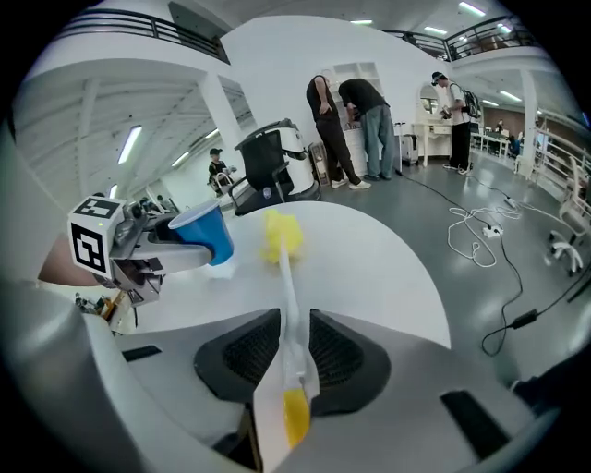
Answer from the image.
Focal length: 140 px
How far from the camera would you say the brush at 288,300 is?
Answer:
~0.141 m
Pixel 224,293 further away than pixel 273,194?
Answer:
No
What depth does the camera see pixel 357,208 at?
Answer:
~1.448 m
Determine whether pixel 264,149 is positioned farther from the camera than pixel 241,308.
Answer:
Yes
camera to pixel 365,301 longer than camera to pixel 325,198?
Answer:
No
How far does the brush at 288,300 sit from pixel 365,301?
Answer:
~0.077 m
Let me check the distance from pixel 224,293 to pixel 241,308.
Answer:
~0.046 m
